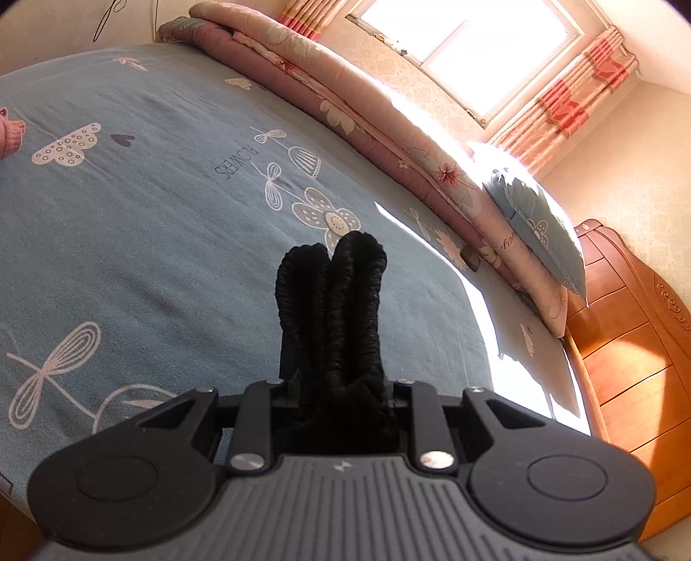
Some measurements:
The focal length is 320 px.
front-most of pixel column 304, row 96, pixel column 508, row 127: pixel column 304, row 96
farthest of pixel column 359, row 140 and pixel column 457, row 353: pixel column 359, row 140
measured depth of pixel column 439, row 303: 65 cm
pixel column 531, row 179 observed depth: 99 cm
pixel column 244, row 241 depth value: 40 cm
